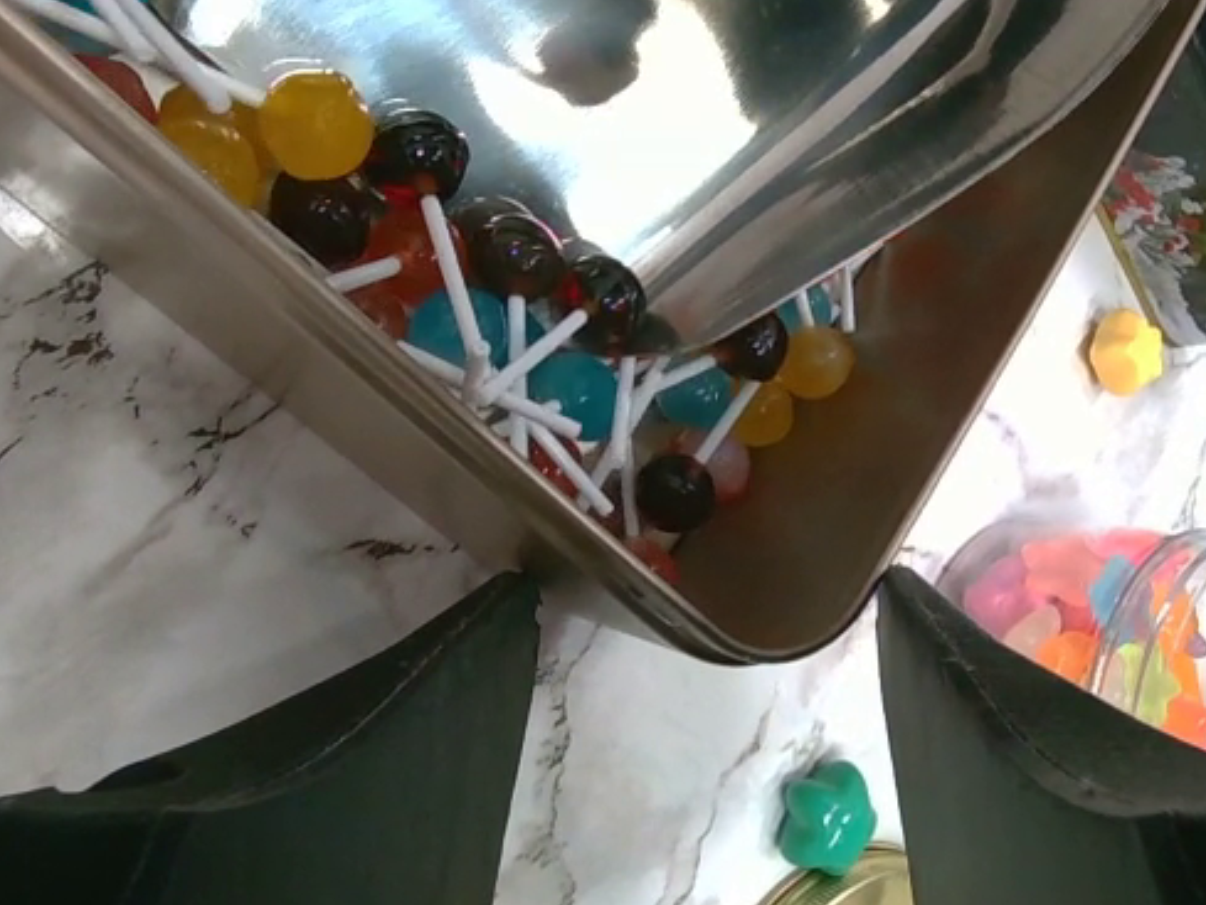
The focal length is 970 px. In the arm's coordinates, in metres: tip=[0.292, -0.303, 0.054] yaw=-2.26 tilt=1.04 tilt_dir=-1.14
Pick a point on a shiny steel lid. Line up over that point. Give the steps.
Shiny steel lid: at (691, 62)
Where the gripper would land: (640, 579)
Gap right in the picture ≈ 0.009 m
Gap up in the picture ≈ 0.090 m
Picture right, in the arm's axes = (cos(yaw), sin(yaw)) = (cos(-2.26), sin(-2.26)) = (-0.636, -0.772)
Picture up, in the arm's axes = (-sin(yaw), cos(yaw)) = (0.772, -0.636)
Move = gap right × picture right + gap up × picture up = 0.009 × (-0.636, -0.772) + 0.090 × (0.772, -0.636) = (0.064, -0.064) m
New position = tip + move = (0.292, -0.303) + (0.064, -0.064) = (0.356, -0.367) m
Distance to move = √(0.064² + (-0.064)²) = 0.091 m
Lined up before moving (within 0.02 m)? 0.091 ≥ 0.02, so no
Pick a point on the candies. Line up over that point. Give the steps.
Candies: at (578, 395)
Where the gripper would land: (640, 579)
Gap right in the picture ≈ -0.013 m
Gap up in the picture ≈ 0.030 m
Picture right, in the arm's axes = (cos(yaw), sin(yaw)) = (cos(-2.26), sin(-2.26)) = (-0.636, -0.772)
Picture up, in the arm's axes = (-sin(yaw), cos(yaw)) = (0.772, -0.636)
Move = gap right × picture right + gap up × picture up = -0.013 × (-0.636, -0.772) + 0.030 × (0.772, -0.636) = (0.031, -0.009) m
New position = tip + move = (0.292, -0.303) + (0.031, -0.009) = (0.323, -0.312) m
Distance to move = √(0.031² + (-0.009)²) = 0.032 m
Lined up before moving (within 0.02 m)? 0.032 ≥ 0.02, so no
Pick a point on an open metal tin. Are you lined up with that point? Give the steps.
Open metal tin: at (938, 432)
Where the gripper would land: (640, 579)
Gap right in the picture ≈ 0.027 m
Gap up in the picture ≈ 0.024 m
Picture right, in the arm's axes = (cos(yaw), sin(yaw)) = (cos(-2.26), sin(-2.26)) = (-0.636, -0.772)
Picture up, in the arm's axes = (-sin(yaw), cos(yaw)) = (0.772, -0.636)
Move = gap right × picture right + gap up × picture up = 0.027 × (-0.636, -0.772) + 0.024 × (0.772, -0.636) = (0.001, -0.036) m
New position = tip + move = (0.292, -0.303) + (0.001, -0.036) = (0.293, -0.339) m
Distance to move = √(0.001² + (-0.036)²) = 0.036 m
Lined up (within 0.02 m)? 0.036 ≥ 0.02, so no
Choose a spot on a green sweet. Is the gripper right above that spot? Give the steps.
Green sweet: at (824, 814)
Where the gripper would land: (640, 579)
Gap right in the picture ≈ 0.053 m
Gap up in the picture ≈ -0.055 m
Picture right, in the arm's axes = (cos(yaw), sin(yaw)) = (cos(-2.26), sin(-2.26)) = (-0.636, -0.772)
Picture up, in the arm's axes = (-sin(yaw), cos(yaw)) = (0.772, -0.636)
Move = gap right × picture right + gap up × picture up = 0.053 × (-0.636, -0.772) + (-0.055) × (0.772, -0.636) = (-0.076, -0.006) m
New position = tip + move = (0.292, -0.303) + (-0.076, -0.006) = (0.216, -0.309) m
Distance to move = √((-0.076)² + (-0.006)²) = 0.076 m
Lined up (within 0.02 m)? 0.076 ≥ 0.02, so no
